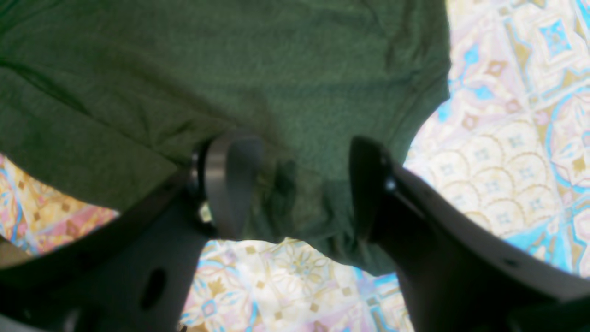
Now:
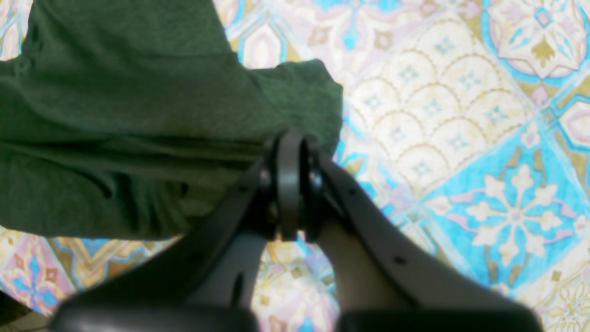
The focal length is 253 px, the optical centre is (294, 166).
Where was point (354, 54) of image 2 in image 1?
[443, 126]
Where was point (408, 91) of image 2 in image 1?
[477, 168]
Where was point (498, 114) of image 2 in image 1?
[537, 204]
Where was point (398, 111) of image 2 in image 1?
[464, 181]
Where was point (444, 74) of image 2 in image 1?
[509, 163]
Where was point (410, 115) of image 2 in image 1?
[473, 187]
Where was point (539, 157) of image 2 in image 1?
[553, 243]
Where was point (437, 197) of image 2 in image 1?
hidden
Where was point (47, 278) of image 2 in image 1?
hidden
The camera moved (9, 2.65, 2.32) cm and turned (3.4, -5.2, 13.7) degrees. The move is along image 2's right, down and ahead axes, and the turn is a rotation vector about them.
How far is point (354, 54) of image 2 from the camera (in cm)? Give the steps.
Match in image 1: (443, 126)
Lens distortion: small
Without the rotation = (443, 126) rotated by (-3.4, 5.2, -13.7) degrees = (461, 101)
Disparity in x = 461 - 354 = 107 px
Pixels from centre = 461 - 294 = 167 px
Depth = (focal length · move right - pixels from centre · move ahead) / disparity = (253 · 9 - 167 · 2.32) / 107 = (2277 - 387.44) / 107 = 1889.56 / 107 = 17.7 cm
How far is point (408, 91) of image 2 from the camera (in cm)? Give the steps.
Match in image 1: (477, 168)
Lens distortion: small
Without the rotation = (477, 168) rotated by (-3.4, 5.2, -13.7) degrees = (510, 134)
Disparity in x = 510 - 408 = 102 px
Pixels from centre = 510 - 294 = 216 px
Depth = (focal length · move right - pixels from centre · move ahead) / disparity = (253 · 9 - 216 · 2.32) / 102 = (2277 - 501.12) / 102 = 1775.88 / 102 = 17.4 cm
